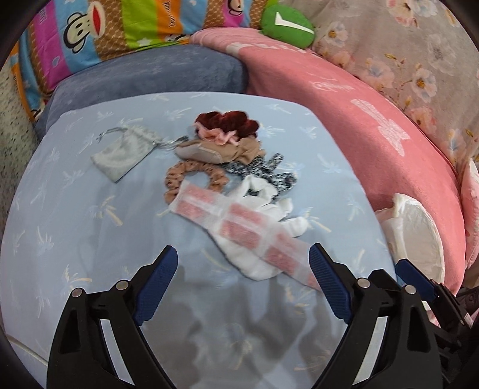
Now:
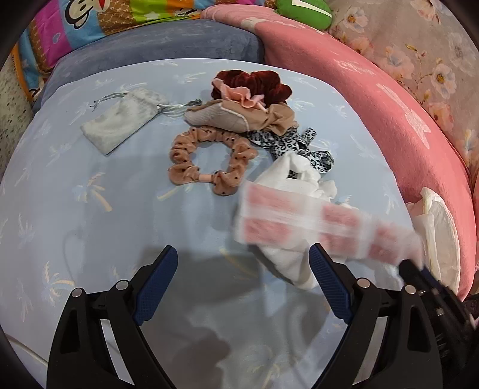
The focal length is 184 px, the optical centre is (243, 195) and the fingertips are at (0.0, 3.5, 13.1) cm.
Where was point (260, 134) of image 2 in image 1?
[232, 164]
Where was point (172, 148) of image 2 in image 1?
[166, 178]
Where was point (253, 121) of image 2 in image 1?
[225, 155]
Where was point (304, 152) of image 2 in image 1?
[267, 175]
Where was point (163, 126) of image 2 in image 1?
[158, 159]
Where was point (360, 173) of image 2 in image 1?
[323, 187]
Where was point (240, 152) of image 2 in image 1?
[216, 180]
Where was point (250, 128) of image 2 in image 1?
[223, 161]
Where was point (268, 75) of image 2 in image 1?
[237, 115]
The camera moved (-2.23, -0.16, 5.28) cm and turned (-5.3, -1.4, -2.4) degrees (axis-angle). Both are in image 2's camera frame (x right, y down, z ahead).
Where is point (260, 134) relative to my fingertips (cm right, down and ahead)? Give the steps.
In image 1: (232, 164)
Lens distortion: small
With the camera's turn undone = (232, 164) rotated by (5.3, 1.4, 2.4) degrees = (238, 146)
Shift in x = 238 - 260 = -22 px
Pixels from centre = 238 - 243 = -5 px
Depth = (focal length · move right - pixels from centre · move ahead) / shift = (184 · (-2.23) - (-5) · 5.28) / (-22) = (-410.32 - (-26.4)) / (-22) = -383.92 / (-22) = 17.5 cm
Right of the camera ≈ 1.6 cm
Down from the camera ≈ -6.1 cm
Offset = (right, down, depth) - fingertips = (1.6, -6.1, 17.5) - (0.0, 3.5, 13.1) = (1.6, -9.6, 4.4) cm
Between the fingers? no
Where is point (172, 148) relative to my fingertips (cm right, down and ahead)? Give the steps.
In image 1: (166, 178)
Lens distortion: too large to triangulate
Estimated depth ≈ 15.2 cm
Right of the camera ≈ -6.4 cm
Down from the camera ≈ -4.2 cm
Offset = (right, down, depth) - fingertips = (-6.4, -4.2, 15.2) - (0.0, 3.5, 13.1) = (-6.4, -7.7, 2.1) cm
Between the fingers? no
